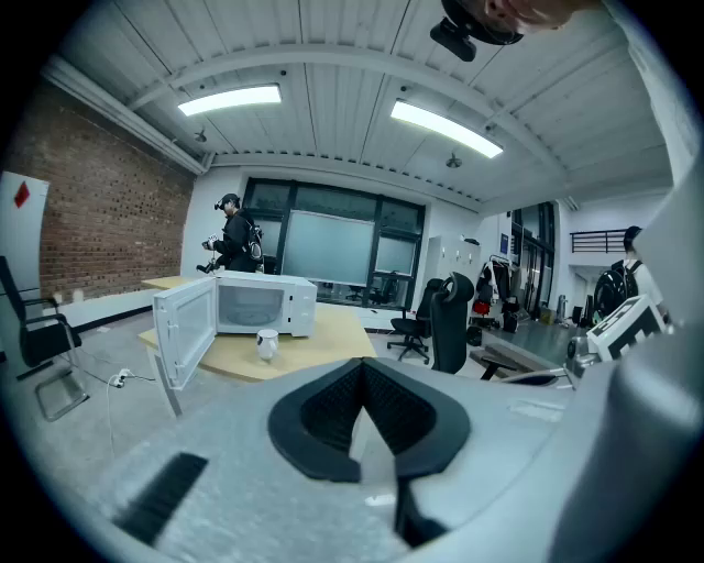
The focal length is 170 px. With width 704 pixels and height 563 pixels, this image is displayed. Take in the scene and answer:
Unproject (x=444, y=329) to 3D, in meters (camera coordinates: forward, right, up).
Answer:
(0.755, 0.447, -0.250)

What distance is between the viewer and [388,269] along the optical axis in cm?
318.1

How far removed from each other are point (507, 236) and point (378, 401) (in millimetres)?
4717

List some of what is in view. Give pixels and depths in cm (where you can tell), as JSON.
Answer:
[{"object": "person", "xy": [233, 235]}, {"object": "cup", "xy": [266, 344], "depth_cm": 50.4}]

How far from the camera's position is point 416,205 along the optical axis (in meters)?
3.129

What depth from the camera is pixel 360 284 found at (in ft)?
10.197

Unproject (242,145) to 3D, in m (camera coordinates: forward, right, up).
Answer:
(2.020, -1.896, 2.257)

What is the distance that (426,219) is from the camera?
118.46 inches

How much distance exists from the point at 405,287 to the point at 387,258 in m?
0.708

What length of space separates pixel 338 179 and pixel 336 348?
9.309 ft

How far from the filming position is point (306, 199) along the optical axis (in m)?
2.905

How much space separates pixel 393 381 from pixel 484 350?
135.14 inches

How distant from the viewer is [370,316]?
2.818 m

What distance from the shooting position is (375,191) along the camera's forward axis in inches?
115.74

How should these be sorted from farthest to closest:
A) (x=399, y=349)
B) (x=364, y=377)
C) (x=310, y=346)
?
(x=399, y=349), (x=310, y=346), (x=364, y=377)

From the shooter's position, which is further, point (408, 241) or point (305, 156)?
point (408, 241)

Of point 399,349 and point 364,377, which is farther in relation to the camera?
point 399,349

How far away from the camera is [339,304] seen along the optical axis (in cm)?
306.3
